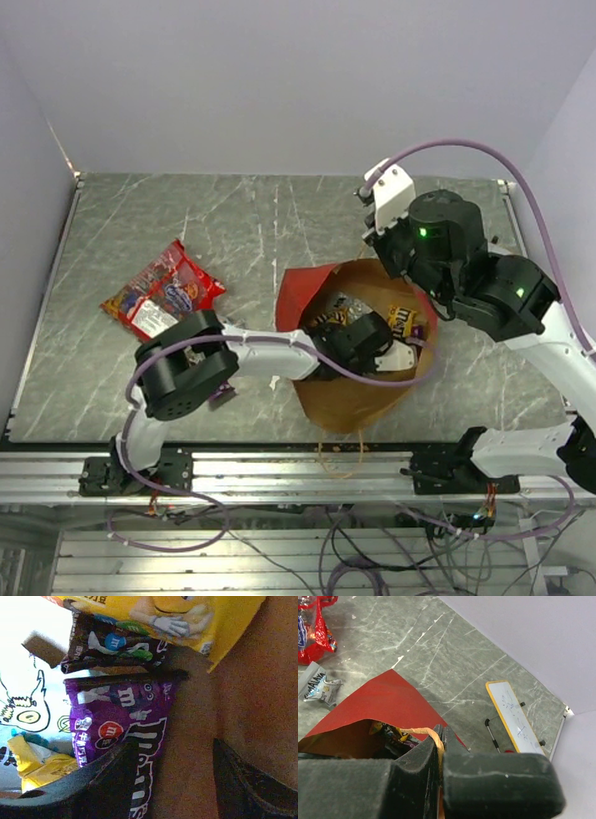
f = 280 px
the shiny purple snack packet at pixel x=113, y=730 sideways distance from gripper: 3.5 cm to the left
